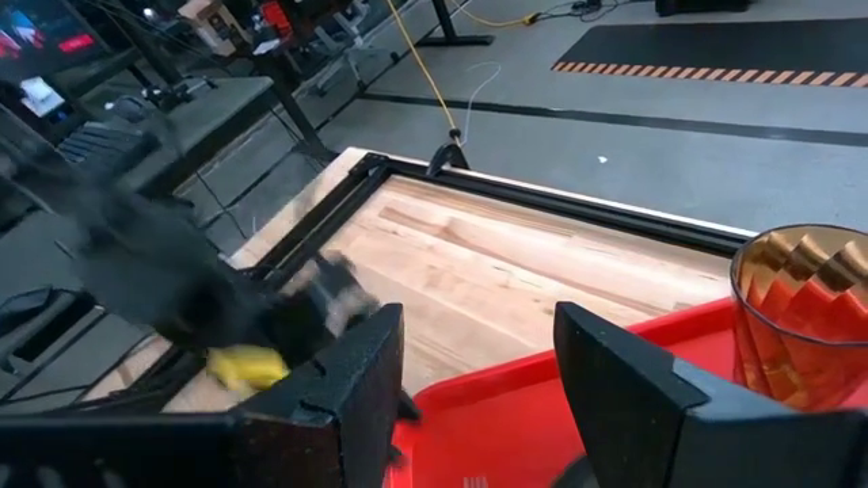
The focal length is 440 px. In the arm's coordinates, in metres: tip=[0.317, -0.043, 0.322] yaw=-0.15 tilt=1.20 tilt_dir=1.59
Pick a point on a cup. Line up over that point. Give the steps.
Cup: pixel (800, 269)
Spot straight below the gripper: below the picture
Offset right in the picture ≈ 0.160 m
Offset up in the picture ≈ 0.130 m
Picture right, in the arm's axes = (cos(yaw), sin(yaw)) = (cos(-0.15), sin(-0.15)) = (0.989, -0.149)
Picture up, in the arm's axes = (-sin(yaw), cos(yaw)) = (0.149, 0.989)
Move = offset right × picture right + offset up × picture up = 0.160 × (0.989, -0.149) + 0.130 × (0.149, 0.989) = (0.178, 0.105) m
Goal = tip + move = (0.317, -0.043) + (0.178, 0.105) = (0.495, 0.062) m
Distance to move = √(0.178² + 0.105²) = 0.207 m
Lined up before the move (within 0.02 m)? 0.207 ≥ 0.02, so no
